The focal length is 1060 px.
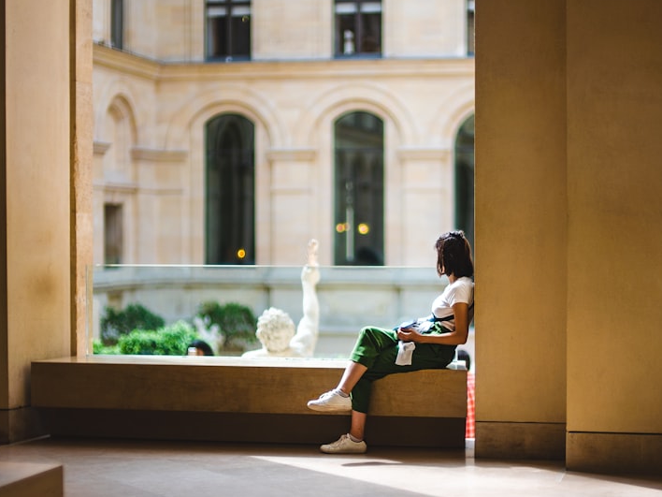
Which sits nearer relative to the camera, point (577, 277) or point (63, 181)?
point (577, 277)

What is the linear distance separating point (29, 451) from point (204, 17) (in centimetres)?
2299

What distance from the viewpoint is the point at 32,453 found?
7989mm

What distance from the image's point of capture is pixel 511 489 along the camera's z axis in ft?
22.1

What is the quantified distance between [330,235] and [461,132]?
4496 mm

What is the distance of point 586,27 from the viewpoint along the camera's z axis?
7.38 m

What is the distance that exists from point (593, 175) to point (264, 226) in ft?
72.5

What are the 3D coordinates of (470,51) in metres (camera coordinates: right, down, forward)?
(3.83, -5.40, 29.06)

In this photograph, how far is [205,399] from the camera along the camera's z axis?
836 centimetres

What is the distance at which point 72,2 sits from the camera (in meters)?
9.21

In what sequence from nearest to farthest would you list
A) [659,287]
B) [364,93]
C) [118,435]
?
[659,287]
[118,435]
[364,93]

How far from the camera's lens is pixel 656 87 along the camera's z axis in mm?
7315

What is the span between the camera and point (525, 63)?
7.89 meters

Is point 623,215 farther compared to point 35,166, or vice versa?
point 35,166

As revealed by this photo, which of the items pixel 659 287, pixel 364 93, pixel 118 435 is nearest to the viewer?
pixel 659 287

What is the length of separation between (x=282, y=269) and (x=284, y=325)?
594mm

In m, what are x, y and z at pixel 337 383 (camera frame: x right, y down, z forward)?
(0.05, 1.04, 8.18)

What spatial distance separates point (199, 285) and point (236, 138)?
19598 mm

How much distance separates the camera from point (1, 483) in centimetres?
418

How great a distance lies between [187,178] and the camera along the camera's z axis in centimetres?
2926

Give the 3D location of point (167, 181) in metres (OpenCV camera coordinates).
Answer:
(-4.49, -1.85, 29.08)

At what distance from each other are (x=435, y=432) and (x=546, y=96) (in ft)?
8.80

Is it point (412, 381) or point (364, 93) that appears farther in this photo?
point (364, 93)
